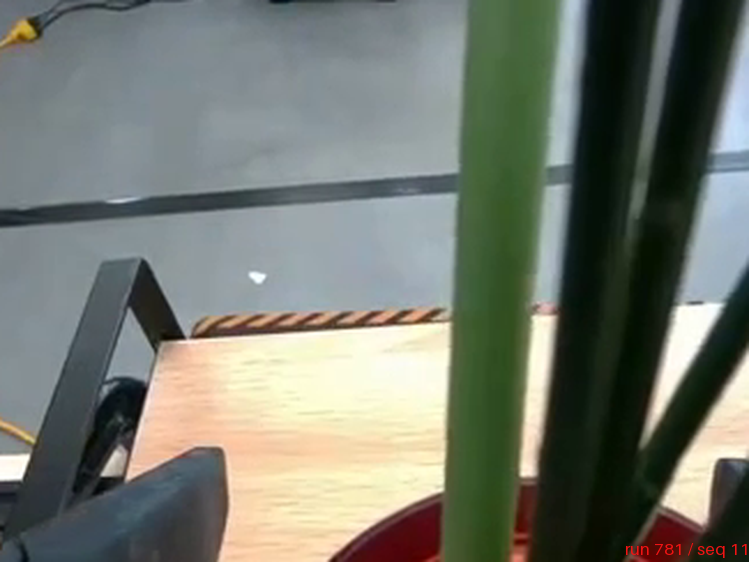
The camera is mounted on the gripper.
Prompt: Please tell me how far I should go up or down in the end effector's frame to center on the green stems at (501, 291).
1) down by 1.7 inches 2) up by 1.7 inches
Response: 2) up by 1.7 inches

